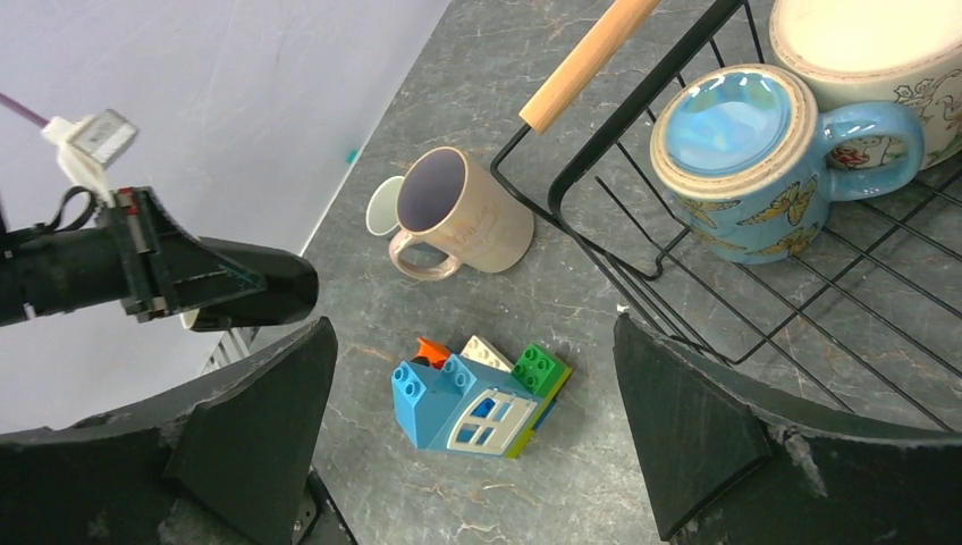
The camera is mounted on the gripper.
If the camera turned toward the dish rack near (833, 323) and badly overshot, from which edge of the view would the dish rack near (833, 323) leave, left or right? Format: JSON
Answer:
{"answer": "left"}
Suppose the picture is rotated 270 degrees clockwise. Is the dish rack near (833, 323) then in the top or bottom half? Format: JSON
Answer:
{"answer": "top"}
